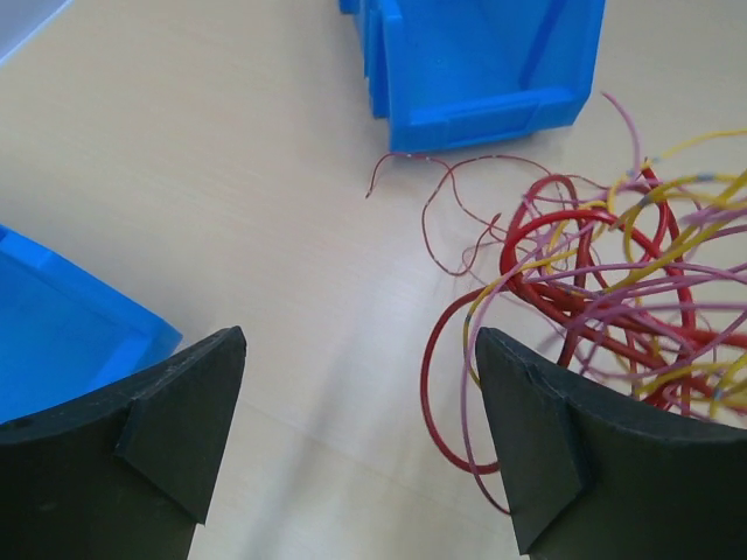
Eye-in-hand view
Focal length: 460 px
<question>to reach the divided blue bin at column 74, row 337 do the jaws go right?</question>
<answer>no</answer>
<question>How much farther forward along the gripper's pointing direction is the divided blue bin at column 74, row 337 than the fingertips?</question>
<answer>8.5 centimetres</answer>
